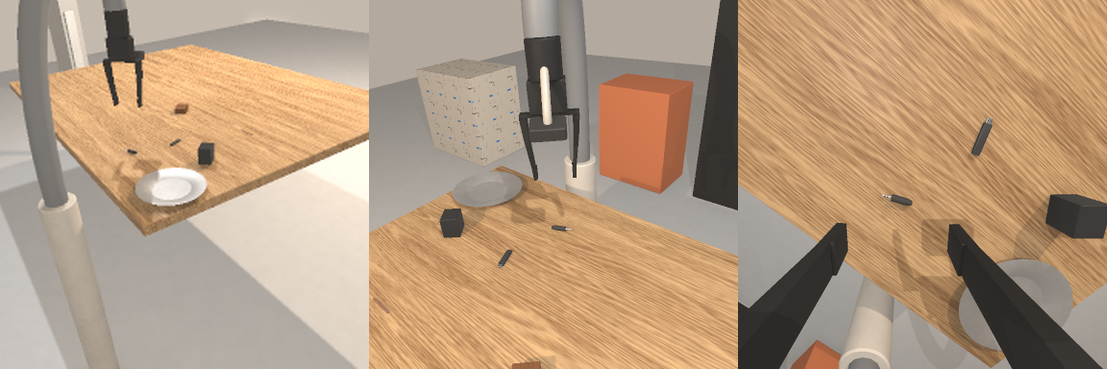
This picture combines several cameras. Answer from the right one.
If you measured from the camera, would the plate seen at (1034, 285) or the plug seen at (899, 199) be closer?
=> Closer: the plug
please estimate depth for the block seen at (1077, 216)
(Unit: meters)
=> 0.242 m from the camera.
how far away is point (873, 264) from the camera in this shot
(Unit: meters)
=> Roughly 0.278 m.
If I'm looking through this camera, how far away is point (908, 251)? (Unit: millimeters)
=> Estimated at 280 mm.
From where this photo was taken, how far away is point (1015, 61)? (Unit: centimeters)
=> 23.5 cm from the camera.
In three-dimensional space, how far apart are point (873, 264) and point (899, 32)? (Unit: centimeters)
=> About 31.7 cm.
